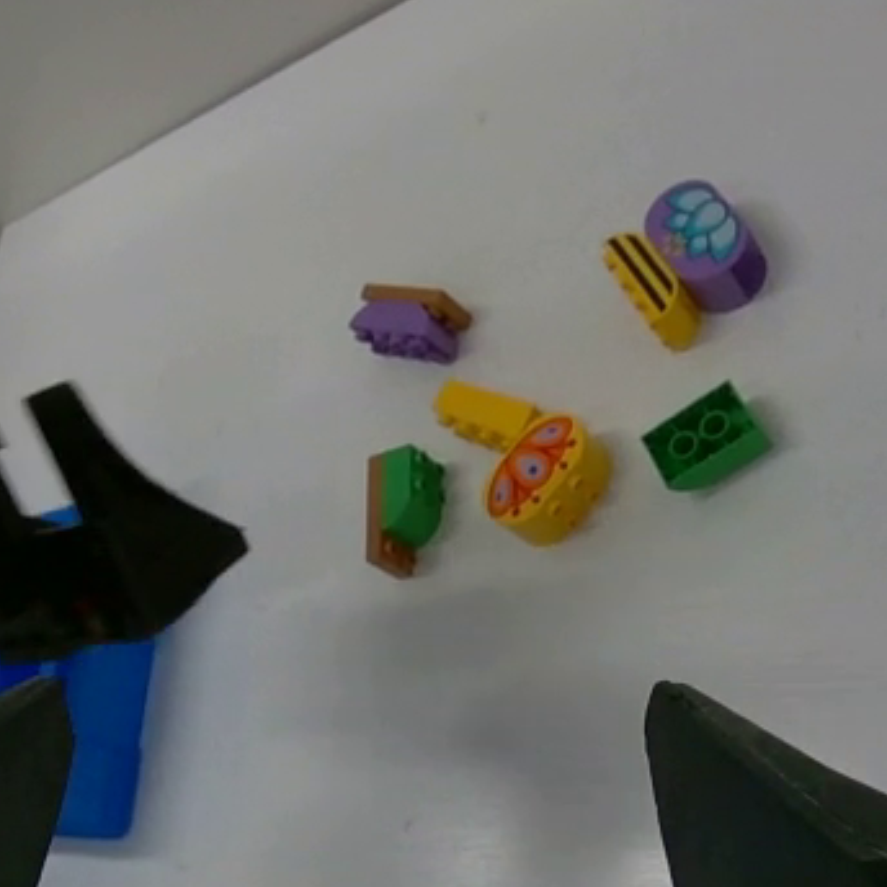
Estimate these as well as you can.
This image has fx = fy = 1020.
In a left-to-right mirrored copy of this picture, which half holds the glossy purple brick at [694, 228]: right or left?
Left.

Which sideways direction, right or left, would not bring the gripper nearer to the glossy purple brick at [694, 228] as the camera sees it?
Left.

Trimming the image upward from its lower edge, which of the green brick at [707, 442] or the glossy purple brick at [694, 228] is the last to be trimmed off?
The glossy purple brick.

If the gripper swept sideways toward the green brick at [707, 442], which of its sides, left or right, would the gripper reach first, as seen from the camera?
Left.

